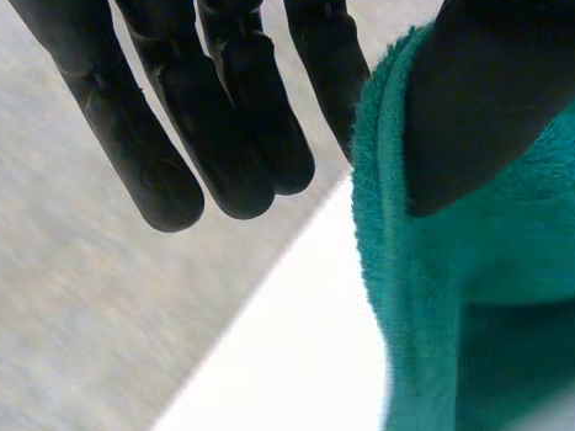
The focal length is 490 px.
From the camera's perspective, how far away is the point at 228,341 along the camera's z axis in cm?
67.1

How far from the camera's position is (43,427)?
614 millimetres

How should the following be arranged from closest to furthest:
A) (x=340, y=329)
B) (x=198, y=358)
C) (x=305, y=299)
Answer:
(x=340, y=329) → (x=305, y=299) → (x=198, y=358)

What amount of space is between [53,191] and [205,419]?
338 millimetres

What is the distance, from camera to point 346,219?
64.9cm

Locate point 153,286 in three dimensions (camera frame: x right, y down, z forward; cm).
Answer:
(-18.2, 9.6, 65.8)

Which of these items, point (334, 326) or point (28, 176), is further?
point (28, 176)

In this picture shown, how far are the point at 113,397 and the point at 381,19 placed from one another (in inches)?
27.18

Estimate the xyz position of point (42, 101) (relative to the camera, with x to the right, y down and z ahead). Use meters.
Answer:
(-0.303, -0.141, 0.604)

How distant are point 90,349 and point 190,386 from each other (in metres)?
0.142

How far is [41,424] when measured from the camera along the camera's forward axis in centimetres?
61.3

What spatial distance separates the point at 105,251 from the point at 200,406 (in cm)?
23.4

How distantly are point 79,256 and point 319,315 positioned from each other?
32.0 centimetres

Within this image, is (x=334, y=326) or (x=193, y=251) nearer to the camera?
(x=334, y=326)

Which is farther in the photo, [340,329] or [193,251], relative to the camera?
[193,251]

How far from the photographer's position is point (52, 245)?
61.2 centimetres

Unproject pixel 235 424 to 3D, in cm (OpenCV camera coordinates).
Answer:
(-5.6, 22.7, 52.1)

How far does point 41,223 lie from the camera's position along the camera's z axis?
23.88 inches

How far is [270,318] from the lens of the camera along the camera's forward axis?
2.055 ft

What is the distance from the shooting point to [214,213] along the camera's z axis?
685 millimetres

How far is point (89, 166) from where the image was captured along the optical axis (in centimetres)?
62.5

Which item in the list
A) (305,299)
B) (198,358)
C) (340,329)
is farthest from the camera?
(198,358)

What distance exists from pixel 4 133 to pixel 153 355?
0.339 m
